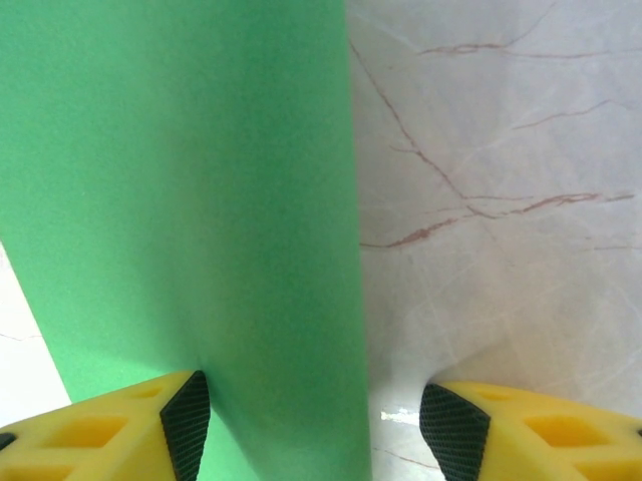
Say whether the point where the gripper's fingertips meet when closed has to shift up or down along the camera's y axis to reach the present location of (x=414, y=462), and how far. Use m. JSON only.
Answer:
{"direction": "down", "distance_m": 0.020}

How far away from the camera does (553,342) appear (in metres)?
0.076

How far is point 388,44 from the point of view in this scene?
0.061m

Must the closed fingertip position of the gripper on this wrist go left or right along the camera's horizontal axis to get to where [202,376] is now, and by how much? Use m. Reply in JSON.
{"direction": "left", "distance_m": 0.028}

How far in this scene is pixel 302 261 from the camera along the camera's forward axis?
0.077m

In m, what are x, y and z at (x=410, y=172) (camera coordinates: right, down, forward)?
(0.016, -0.012, 0.068)

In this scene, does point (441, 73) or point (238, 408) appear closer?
point (441, 73)

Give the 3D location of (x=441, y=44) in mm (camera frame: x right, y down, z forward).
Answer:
(19, -30, 59)

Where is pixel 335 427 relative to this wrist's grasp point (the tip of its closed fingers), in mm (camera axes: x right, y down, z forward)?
(3, 9, 1)

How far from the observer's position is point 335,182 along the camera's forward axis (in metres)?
0.071

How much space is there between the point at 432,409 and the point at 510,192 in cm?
5.1

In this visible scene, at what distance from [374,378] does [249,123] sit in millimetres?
61

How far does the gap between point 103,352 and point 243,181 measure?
2.52 inches

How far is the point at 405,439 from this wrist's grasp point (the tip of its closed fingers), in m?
0.024

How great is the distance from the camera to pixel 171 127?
7.2 centimetres

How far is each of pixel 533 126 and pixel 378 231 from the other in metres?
0.030

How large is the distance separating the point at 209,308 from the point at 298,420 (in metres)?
0.035

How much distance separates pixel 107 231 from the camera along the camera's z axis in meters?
0.085

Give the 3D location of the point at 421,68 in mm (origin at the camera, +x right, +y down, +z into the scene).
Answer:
(17, -27, 61)

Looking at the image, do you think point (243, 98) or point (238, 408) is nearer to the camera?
point (243, 98)

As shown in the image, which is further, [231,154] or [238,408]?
[238,408]

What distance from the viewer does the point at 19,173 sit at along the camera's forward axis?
0.275ft

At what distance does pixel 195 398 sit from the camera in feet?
0.284

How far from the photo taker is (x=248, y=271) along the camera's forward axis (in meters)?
0.079
